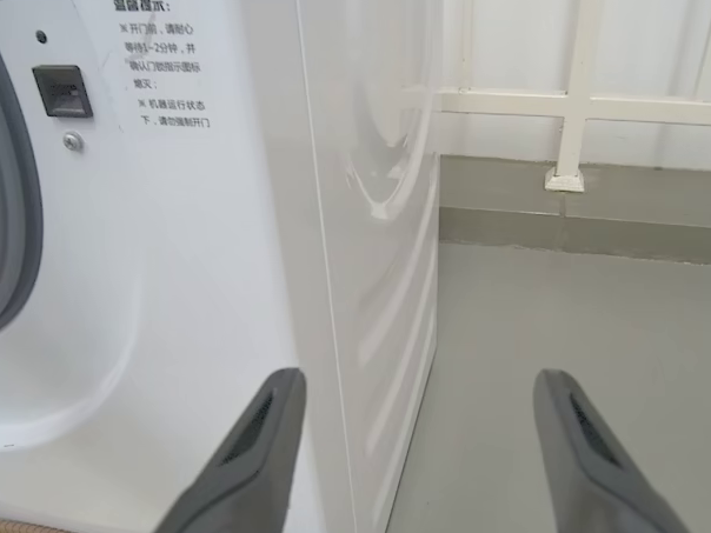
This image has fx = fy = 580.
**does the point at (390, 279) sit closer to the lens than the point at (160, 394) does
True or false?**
False.

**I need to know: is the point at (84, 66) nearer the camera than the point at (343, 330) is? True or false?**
True.

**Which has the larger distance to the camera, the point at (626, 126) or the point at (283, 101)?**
point at (626, 126)

